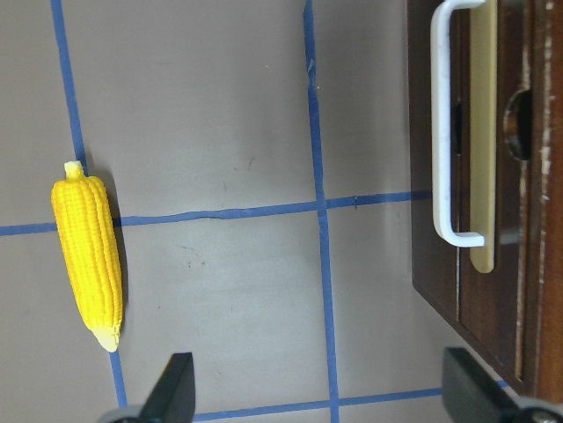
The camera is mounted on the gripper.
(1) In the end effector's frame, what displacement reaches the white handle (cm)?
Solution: Right: 9.0 centimeters, then up: 13.2 centimeters, then forward: 12.4 centimeters
